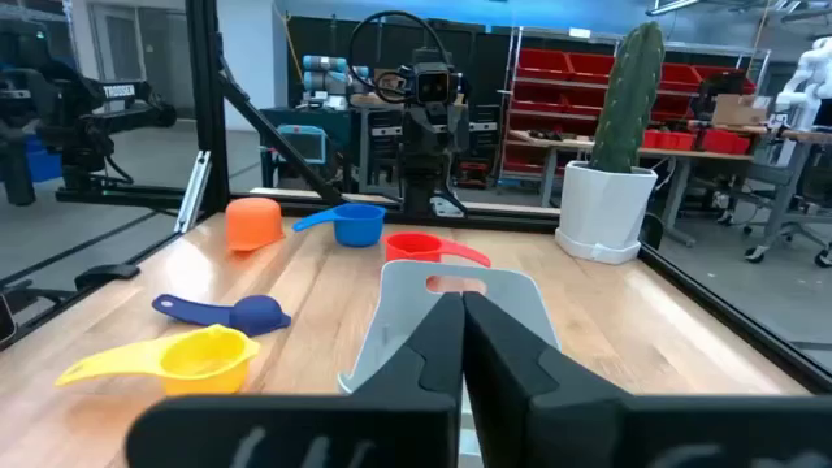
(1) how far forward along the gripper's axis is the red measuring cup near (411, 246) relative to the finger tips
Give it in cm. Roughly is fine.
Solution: approximately 42cm
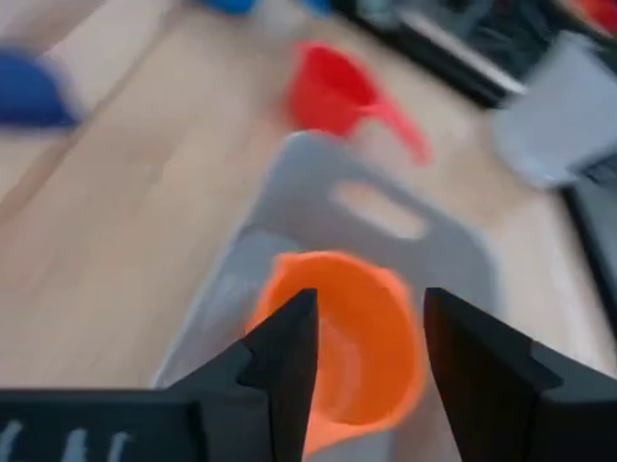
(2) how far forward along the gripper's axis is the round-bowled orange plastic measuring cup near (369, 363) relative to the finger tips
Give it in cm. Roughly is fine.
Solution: approximately 9cm
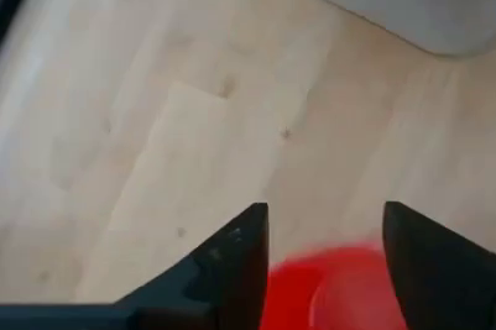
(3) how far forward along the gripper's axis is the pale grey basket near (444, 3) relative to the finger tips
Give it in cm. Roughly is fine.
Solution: approximately 5cm
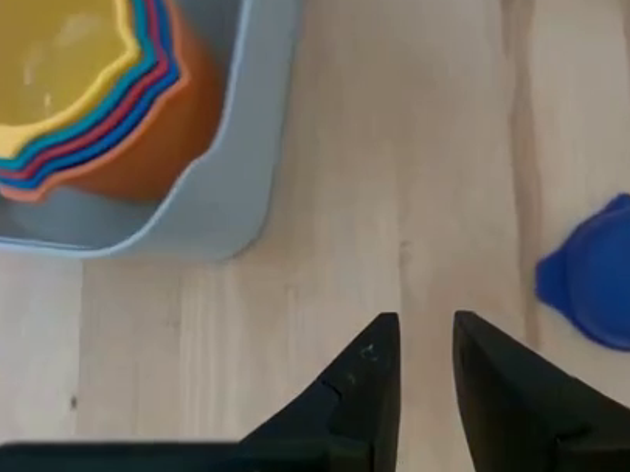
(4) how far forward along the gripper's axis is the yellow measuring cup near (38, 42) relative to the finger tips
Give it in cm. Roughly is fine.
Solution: approximately 9cm
